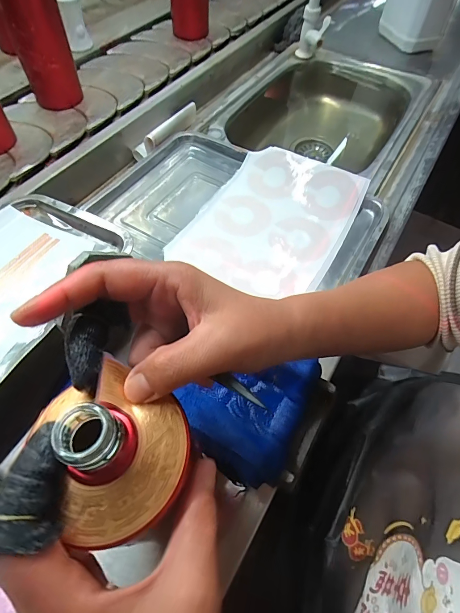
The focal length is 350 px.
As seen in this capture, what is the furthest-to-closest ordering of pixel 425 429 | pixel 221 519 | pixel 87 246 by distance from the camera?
pixel 87 246
pixel 221 519
pixel 425 429

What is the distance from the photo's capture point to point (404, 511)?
0.797ft

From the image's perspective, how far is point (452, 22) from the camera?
3.362 feet

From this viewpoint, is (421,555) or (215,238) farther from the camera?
(215,238)

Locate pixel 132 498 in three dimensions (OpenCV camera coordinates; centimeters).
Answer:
(-4.4, 8.7, 15.6)

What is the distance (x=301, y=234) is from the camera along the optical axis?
490 millimetres

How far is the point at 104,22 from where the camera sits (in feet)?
3.032

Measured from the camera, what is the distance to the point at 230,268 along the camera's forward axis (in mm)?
451

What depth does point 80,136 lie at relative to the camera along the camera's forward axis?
1.897ft

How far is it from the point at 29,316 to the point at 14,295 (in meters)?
0.261

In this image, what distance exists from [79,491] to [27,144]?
0.588 meters

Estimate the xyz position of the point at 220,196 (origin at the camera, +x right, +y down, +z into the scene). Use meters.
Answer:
(-0.015, -0.168, 0.525)

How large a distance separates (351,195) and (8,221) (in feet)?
1.520

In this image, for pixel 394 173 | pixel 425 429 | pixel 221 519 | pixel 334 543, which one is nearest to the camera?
pixel 425 429

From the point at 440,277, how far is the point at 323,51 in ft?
2.324

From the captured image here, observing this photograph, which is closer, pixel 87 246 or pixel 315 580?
pixel 315 580

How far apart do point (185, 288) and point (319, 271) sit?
30.3cm

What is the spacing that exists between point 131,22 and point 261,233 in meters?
0.749

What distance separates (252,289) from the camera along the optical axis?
0.449 meters

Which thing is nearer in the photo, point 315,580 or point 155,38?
point 315,580

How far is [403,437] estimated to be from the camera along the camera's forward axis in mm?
256

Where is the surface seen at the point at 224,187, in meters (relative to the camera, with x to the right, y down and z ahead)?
(-0.009, -0.185, 0.537)

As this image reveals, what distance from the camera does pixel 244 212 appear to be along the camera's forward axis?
1.673ft
